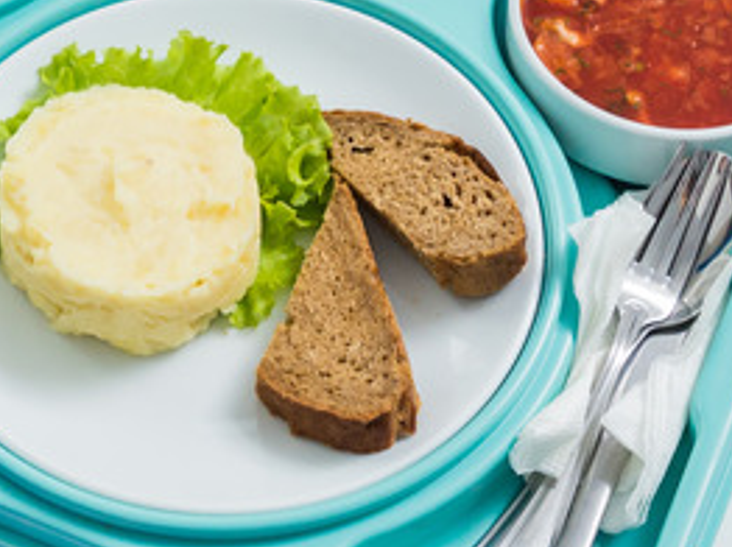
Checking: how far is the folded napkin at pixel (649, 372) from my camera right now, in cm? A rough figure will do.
About 79 cm from the camera.
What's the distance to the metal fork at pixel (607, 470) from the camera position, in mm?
Around 784 mm.
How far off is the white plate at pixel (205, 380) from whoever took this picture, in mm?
Estimated at 836 mm.
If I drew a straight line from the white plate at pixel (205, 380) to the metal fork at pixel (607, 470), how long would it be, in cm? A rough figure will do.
14 cm
